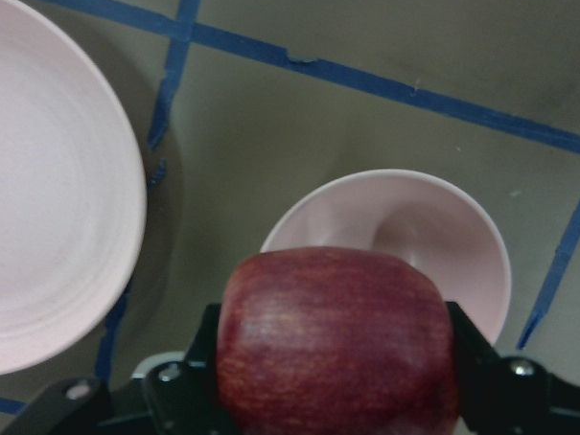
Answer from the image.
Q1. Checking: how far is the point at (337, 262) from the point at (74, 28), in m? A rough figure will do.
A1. 0.19 metres.

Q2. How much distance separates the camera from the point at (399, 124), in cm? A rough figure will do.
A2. 24 centimetres.

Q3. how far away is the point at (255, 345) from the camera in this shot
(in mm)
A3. 119 millimetres.

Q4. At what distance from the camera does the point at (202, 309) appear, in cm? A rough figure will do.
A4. 26 centimetres.

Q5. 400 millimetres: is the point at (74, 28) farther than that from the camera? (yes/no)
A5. No.

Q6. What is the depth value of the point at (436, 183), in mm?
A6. 193 millimetres.

